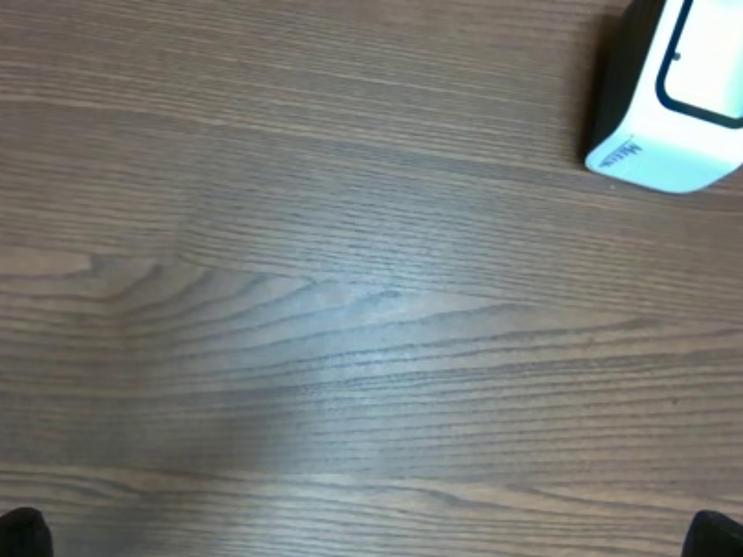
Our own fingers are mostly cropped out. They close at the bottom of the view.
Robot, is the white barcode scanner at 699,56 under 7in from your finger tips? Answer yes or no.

No

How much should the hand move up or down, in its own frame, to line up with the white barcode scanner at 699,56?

2.6in up

